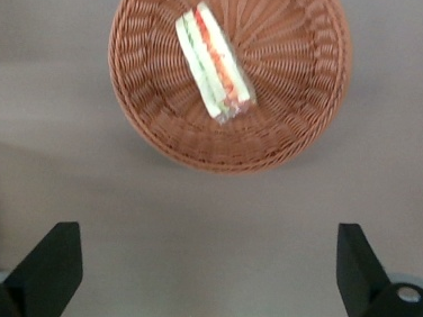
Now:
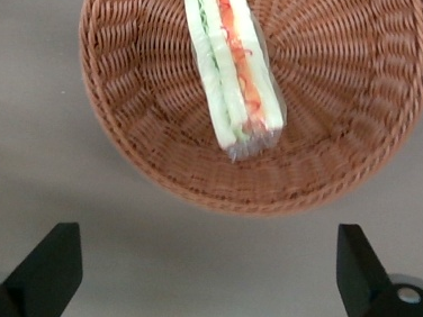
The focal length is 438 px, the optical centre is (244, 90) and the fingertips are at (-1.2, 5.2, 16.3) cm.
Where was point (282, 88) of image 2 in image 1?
[253, 80]
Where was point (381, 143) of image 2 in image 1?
[326, 106]
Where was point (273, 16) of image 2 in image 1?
[239, 30]
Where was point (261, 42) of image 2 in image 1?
[231, 48]
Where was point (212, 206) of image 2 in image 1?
[215, 170]
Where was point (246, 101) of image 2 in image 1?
[224, 86]
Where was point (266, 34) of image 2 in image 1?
[235, 43]
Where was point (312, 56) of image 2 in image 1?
[269, 54]
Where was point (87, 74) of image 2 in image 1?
[117, 89]
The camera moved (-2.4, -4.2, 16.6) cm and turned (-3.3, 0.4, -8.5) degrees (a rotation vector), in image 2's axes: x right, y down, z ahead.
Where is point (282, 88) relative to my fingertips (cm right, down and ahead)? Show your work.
Same point in image 1: (253, 80)
Lens distortion: small
Corrected for the turn = (253, 80) rotated by (3.3, -0.4, 8.5) degrees = (253, 56)
Shift in y = 56 − 88 = -32 px
Pixels from centre = 56 − 90 = -34 px
Depth = (focal length × move down − pixels from centre × move ahead) / shift = (438 × (-4.2) − (-34) × 16.6) / (-32) = (-1839.6 − (-564.4)) / (-32) = -1275.2 / (-32) = 39.9 cm
Right of the camera = (x − centre x) × depth / focal length = (282 − 244) × 39.9 / 438 = 3.5 cm
Down from the camera = (y − centre y) × depth / focal length = (88 − 90) × 39.9 / 438 = -0.2 cm
From the fingertips = (right, down, depth) − fingertips = (3.5, -0.2, 39.9) − (-1.2, 5.2, 16.3) = (4.7, -5.4, 23.6) cm
If I closed now, would that point be between the fingertips? no
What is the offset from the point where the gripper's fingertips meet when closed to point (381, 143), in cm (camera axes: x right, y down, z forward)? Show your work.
Same point in image 1: (326, 106)
Lens distortion: small
Corrected for the turn = (326, 106) rotated by (3.3, -0.4, 8.5) degrees = (321, 93)
Shift in x = 321 − 381 = -60 px
Pixels from centre = 321 − 244 = 77 px
Depth = (focal length × move right − pixels from centre × move ahead) / shift = (438 × (-2.4) − 77 × 16.6) / (-60) = (-1051.2 − 1278.2) / (-60) = -2329.4 / (-60) = 38.8 cm
Right of the camera = (x − centre x) × depth / focal length = (381 − 244) × 38.8 / 438 = 12.1 cm
Down from the camera = (y − centre y) × depth / focal length = (143 − 90) × 38.8 / 438 = 4.7 cm
From the fingertips = (right, down, depth) − fingertips = (12.1, 4.7, 38.8) − (-1.2, 5.2, 16.3) = (13.3, -0.5, 22.5) cm
If I closed now, would that point be between the fingertips? no
